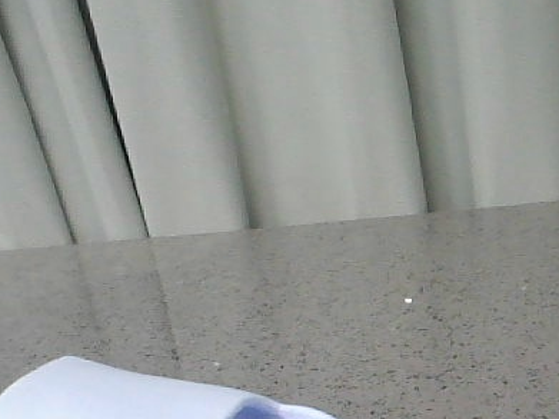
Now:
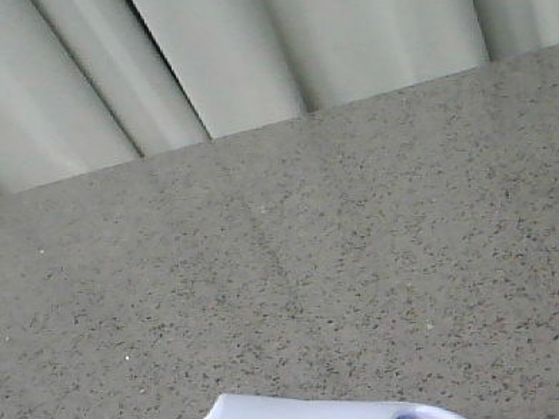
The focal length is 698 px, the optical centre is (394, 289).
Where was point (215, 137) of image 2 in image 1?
[153, 236]
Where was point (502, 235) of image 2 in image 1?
[409, 315]
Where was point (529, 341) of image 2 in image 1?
[416, 388]
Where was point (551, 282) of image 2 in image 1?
[448, 349]
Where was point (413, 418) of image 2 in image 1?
out of view
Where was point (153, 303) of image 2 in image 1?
[33, 340]
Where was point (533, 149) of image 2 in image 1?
[453, 264]
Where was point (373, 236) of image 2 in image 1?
[283, 308]
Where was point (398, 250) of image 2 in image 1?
[304, 319]
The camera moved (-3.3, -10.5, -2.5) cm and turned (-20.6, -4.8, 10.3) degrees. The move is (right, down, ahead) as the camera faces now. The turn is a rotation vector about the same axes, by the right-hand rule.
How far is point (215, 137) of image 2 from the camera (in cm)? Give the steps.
In image 1: (153, 236)
Lens distortion: small
Corrected for the turn = (153, 236) rotated by (20.6, 4.8, -10.3) degrees = (170, 15)
Disparity in y = 15 - 137 = -122 px
Pixels from centre = 15 - 289 = -274 px
Depth = (focal length * move down - pixels from centre * move ahead) / disparity = (698 * (-10.5) - (-274) * (-2.5)) / (-122) = (-7329 - 685) / (-122) = -8014 / (-122) = 65.7 cm
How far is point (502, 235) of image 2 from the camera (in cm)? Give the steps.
In image 1: (409, 315)
Lens distortion: small
Corrected for the turn = (409, 315) rotated by (20.6, 4.8, -10.3) degrees = (452, 48)
Disparity in y = 48 - 235 = -187 px
Pixels from centre = 48 - 289 = -241 px
Depth = (focal length * move down - pixels from centre * move ahead) / disparity = (698 * (-10.5) - (-241) * (-2.5)) / (-187) = (-7329 - 602.5) / (-187) = -7931.5 / (-187) = 42.4 cm
